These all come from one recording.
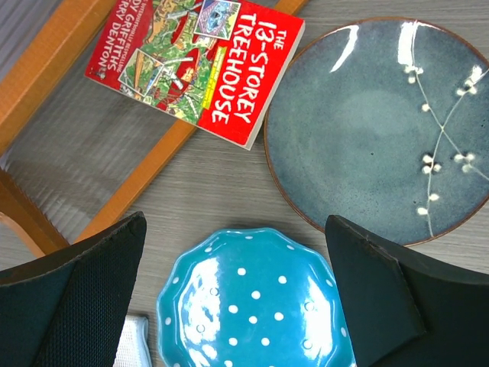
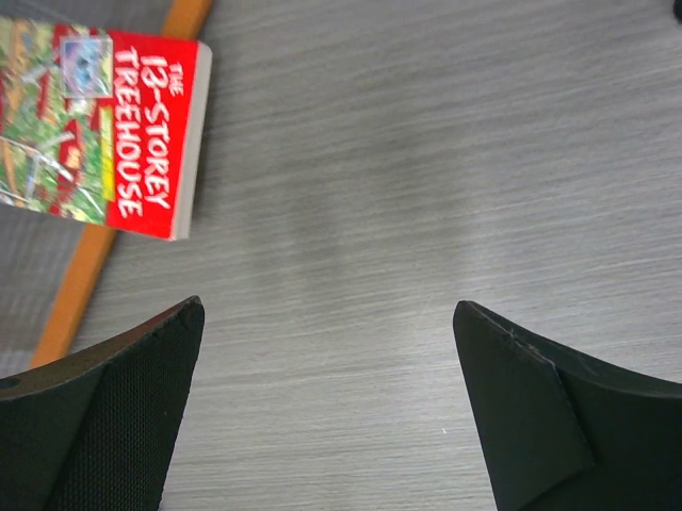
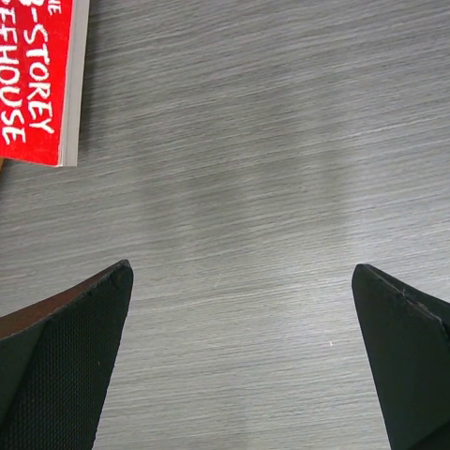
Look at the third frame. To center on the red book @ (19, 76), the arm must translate left.
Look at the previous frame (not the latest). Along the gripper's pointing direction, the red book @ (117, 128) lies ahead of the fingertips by 16.4 cm.
